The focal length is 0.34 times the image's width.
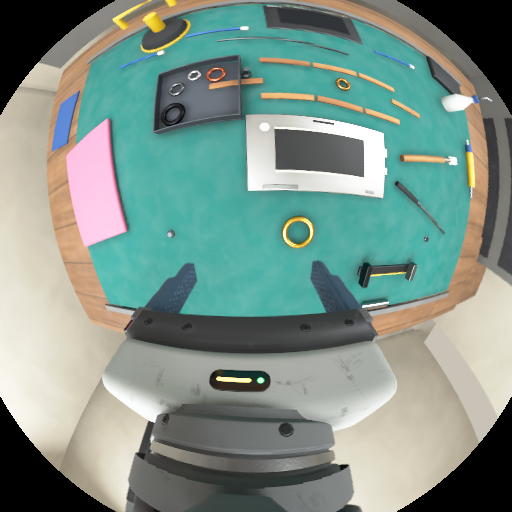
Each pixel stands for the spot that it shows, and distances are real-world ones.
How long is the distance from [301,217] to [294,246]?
0.179 ft

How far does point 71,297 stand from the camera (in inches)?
33.71

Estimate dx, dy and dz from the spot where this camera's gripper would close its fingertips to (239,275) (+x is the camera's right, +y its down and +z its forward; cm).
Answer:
(-3.0, 2.5, 18.9)

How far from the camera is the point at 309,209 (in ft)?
0.974

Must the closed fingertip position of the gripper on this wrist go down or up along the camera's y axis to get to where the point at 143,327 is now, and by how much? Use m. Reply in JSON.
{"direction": "down", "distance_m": 0.018}

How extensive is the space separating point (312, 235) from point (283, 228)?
55 millimetres

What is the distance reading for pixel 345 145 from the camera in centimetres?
23.9

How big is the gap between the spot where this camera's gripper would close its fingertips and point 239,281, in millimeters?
201

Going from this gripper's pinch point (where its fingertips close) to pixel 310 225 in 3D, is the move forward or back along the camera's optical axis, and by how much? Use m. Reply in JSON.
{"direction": "forward", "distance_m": 0.134}

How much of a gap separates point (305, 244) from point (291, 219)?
0.176ft

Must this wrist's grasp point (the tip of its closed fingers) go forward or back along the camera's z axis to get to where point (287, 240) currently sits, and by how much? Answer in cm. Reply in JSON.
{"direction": "forward", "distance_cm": 14.7}

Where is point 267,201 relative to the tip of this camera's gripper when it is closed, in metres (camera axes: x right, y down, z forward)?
(0.023, -0.109, 0.131)

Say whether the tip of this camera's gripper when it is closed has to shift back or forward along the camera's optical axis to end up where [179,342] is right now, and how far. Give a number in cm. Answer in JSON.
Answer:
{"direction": "back", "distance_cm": 10.4}

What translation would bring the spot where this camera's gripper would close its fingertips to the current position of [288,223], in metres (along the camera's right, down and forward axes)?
(0.059, -0.071, 0.134)

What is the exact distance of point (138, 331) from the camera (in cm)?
6.2

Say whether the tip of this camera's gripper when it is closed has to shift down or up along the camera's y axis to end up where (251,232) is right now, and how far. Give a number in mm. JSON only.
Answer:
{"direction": "up", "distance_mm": 57}

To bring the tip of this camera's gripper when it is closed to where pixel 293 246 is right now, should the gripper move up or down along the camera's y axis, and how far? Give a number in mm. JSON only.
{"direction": "up", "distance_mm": 32}

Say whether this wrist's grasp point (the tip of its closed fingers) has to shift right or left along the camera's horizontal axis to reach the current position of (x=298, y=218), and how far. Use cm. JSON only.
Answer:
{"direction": "right", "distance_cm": 7.7}

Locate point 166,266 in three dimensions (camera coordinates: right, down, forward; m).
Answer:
(-0.195, 0.023, 0.349)

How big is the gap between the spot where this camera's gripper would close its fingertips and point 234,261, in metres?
0.182
